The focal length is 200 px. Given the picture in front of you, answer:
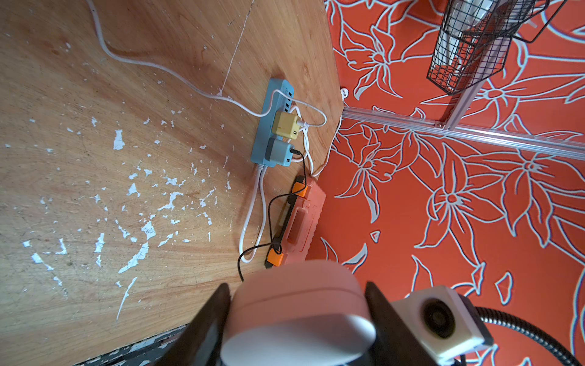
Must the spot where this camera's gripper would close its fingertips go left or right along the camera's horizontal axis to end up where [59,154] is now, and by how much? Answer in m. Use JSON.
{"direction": "left", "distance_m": 0.204}

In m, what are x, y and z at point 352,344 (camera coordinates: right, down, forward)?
(0.020, 0.056, 0.073)

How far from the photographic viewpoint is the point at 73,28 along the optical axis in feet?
0.543

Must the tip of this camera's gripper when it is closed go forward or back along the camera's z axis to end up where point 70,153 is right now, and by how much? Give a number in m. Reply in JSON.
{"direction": "forward", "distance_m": 0.087}

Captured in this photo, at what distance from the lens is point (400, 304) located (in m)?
0.176

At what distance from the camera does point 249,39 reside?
1.073 ft

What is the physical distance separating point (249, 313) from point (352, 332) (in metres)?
0.036

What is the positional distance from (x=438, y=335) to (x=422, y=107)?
0.777 m

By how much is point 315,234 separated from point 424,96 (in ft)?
1.997

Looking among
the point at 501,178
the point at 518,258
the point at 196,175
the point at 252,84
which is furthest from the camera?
the point at 501,178

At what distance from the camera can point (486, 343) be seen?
148mm

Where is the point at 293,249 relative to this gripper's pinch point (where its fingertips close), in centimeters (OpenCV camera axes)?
(-0.5, 14.5, 49.2)

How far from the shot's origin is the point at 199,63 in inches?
10.44

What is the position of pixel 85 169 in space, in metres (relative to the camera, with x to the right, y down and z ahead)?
(-0.199, -0.006, 0.193)

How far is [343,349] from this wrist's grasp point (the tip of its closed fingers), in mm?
28

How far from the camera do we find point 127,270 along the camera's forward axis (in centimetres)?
25.2

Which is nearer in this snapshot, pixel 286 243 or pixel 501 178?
pixel 286 243

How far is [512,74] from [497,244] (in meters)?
0.453

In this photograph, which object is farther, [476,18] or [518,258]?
[518,258]

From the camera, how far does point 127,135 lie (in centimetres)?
21.7

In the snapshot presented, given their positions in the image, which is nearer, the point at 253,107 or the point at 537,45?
the point at 253,107

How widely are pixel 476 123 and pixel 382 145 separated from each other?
304 millimetres

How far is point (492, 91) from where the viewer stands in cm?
57.4

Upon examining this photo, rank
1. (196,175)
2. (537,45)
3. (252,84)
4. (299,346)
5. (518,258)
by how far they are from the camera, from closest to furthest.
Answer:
(299,346), (196,175), (252,84), (537,45), (518,258)

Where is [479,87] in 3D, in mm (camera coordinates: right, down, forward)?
(494, -224, 552)

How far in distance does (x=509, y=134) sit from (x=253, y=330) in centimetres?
96.7

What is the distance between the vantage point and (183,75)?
0.252m
